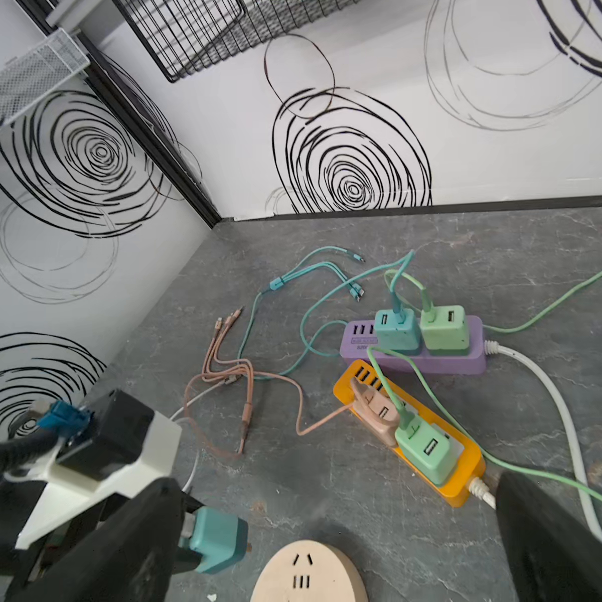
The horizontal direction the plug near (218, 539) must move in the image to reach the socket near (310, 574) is right.
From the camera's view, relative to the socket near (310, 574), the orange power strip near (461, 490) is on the right.
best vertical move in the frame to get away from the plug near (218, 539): up
